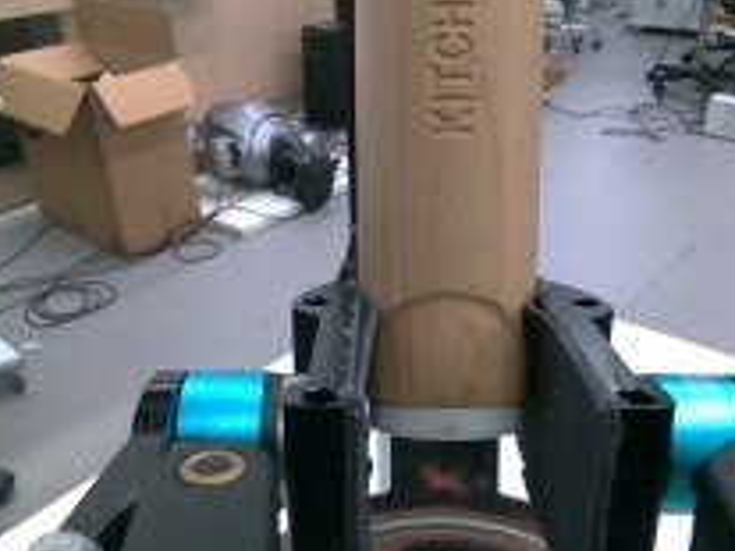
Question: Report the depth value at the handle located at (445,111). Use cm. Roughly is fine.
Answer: 9

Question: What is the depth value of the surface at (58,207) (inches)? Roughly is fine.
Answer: 98

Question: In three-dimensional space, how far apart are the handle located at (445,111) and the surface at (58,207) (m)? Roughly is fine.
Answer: 2.61

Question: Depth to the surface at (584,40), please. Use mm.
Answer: 4542

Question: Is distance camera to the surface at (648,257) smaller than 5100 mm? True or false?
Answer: True.

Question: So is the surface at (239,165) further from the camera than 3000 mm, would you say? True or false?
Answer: False.

